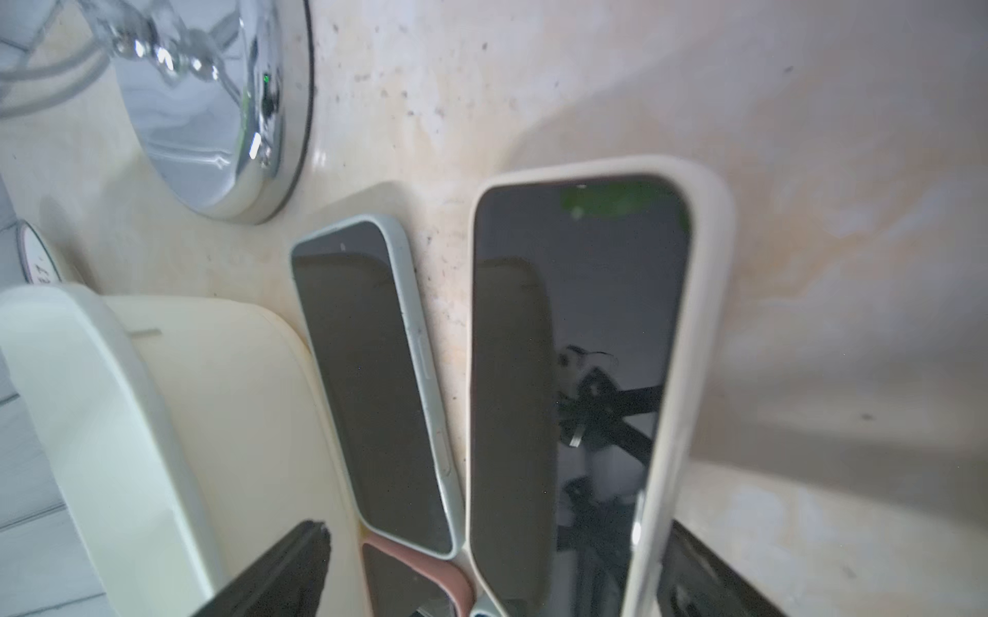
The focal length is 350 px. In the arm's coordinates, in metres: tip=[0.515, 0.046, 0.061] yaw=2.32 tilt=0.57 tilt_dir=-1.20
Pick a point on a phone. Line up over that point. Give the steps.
Phone: at (351, 262)
Where the gripper would land: (534, 462)
Gap right in the picture ≈ -0.088 m
Gap up in the picture ≈ 0.059 m
Picture right, in the arm's axes = (cos(yaw), sin(yaw)) = (cos(2.32), sin(2.32)) = (-0.681, 0.732)
Picture up, in the arm's axes = (-sin(yaw), cos(yaw)) = (-0.732, -0.681)
Move = gap right × picture right + gap up × picture up = -0.088 × (-0.681, 0.732) + 0.059 × (-0.732, -0.681) = (0.017, -0.105) m
New position = tip + move = (0.515, 0.046) + (0.017, -0.105) = (0.532, -0.059) m
Length of the move = √(0.017² + (-0.105)²) = 0.106 m
Lined up before moving (within 0.02 m)? 0.106 ≥ 0.02, so no
